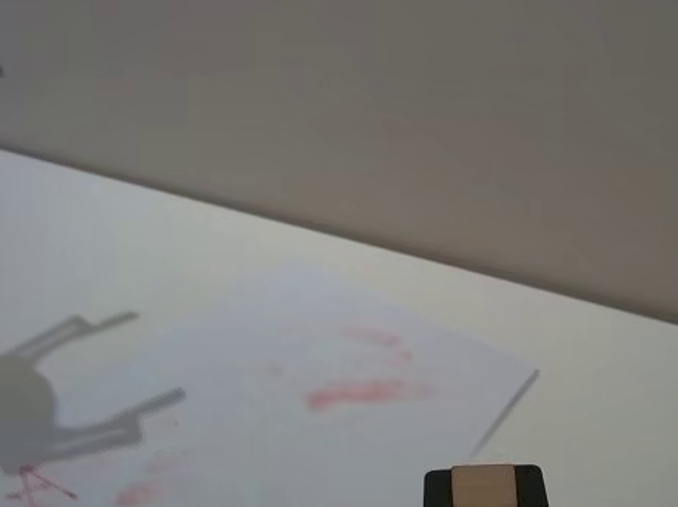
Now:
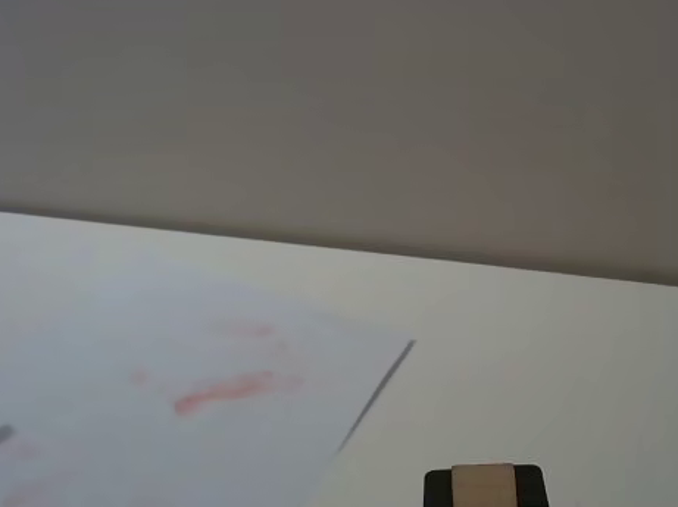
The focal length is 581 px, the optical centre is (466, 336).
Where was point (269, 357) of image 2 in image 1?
[398, 368]
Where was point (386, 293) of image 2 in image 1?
[512, 322]
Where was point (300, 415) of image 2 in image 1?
[425, 427]
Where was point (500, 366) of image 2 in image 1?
[625, 409]
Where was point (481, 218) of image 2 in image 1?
[615, 261]
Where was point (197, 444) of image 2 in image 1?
[326, 441]
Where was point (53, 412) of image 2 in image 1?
[196, 390]
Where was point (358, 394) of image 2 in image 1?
[482, 416]
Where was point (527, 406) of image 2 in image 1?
[652, 452]
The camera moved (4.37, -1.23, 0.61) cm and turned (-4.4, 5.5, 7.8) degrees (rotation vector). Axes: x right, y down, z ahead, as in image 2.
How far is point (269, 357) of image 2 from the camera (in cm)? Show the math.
Match in image 1: (398, 368)
Lens distortion: small
With the camera's turn undone = (398, 368) rotated by (4.4, -5.5, -7.8) degrees = (343, 336)
Parallax in x = 343 - 269 = 74 px
Pixels from centre = 343 - 466 = -123 px
Depth = (focal length × move right - pixels from centre × move ahead) / parallax = (581 × 4.37 - (-123) × 0.61) / 74 = (2538.97 - (-75.03)) / 74 = 2614 / 74 = 35.3 cm
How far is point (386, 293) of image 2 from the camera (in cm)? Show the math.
Match in image 1: (512, 322)
Lens distortion: small
With the camera's turn undone = (512, 322) rotated by (4.4, -5.5, -7.8) degrees = (451, 275)
Parallax in x = 451 - 386 = 65 px
Pixels from centre = 451 - 466 = -15 px
Depth = (focal length × move right - pixels from centre × move ahead) / parallax = (581 × 4.37 - (-15) × 0.61) / 65 = (2538.97 - (-9.15)) / 65 = 2548.12 / 65 = 39.2 cm
